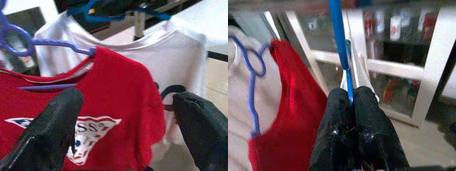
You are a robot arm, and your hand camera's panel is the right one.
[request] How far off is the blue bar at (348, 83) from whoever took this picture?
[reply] About 9.3 cm.
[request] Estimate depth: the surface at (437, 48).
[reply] Maybe 47.8 cm.
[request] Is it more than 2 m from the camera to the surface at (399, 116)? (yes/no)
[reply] No.
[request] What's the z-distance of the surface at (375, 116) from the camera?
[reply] It's 6.6 cm away.
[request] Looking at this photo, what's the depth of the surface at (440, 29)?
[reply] It's roughly 42.7 cm from the lens.
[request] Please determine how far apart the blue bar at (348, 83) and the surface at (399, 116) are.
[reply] About 99.3 cm apart.
